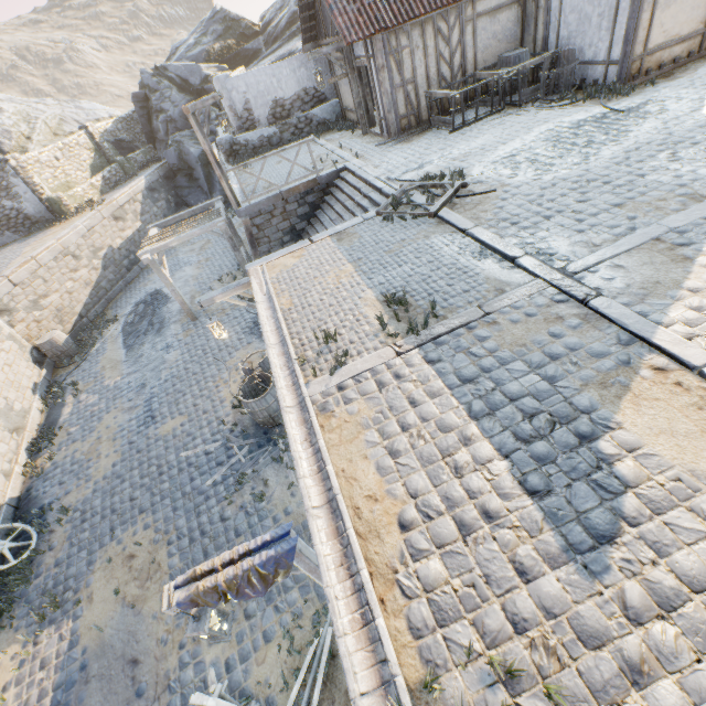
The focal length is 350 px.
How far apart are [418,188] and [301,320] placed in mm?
4984

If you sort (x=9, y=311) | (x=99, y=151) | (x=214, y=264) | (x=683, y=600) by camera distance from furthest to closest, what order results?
1. (x=99, y=151)
2. (x=214, y=264)
3. (x=9, y=311)
4. (x=683, y=600)

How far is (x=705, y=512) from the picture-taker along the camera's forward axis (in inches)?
112

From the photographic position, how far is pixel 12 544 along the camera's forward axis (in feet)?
27.1

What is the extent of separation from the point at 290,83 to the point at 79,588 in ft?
63.3

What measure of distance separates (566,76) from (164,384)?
15943 mm

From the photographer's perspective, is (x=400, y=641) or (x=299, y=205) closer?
(x=400, y=641)

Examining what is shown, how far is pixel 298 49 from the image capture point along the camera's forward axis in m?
21.9

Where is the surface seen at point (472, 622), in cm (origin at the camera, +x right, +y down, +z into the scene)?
(93, 210, 275)

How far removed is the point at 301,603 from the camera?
6086mm

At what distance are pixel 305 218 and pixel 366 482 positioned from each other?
36.6ft

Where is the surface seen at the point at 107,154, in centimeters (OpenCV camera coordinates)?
(-1560, -1259, 2244)

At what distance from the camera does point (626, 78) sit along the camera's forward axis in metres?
9.73

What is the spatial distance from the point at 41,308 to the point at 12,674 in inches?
518

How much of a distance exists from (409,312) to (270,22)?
111 ft

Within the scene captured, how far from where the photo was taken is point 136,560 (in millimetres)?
7488

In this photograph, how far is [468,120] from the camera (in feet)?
37.4

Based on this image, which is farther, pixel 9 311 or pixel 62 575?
pixel 9 311

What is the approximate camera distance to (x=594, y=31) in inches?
392

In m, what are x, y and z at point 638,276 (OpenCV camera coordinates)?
(3.90, -1.05, 4.83)

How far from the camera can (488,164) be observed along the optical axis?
348 inches

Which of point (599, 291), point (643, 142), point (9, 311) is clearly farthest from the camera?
point (9, 311)

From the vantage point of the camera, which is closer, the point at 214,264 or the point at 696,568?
the point at 696,568
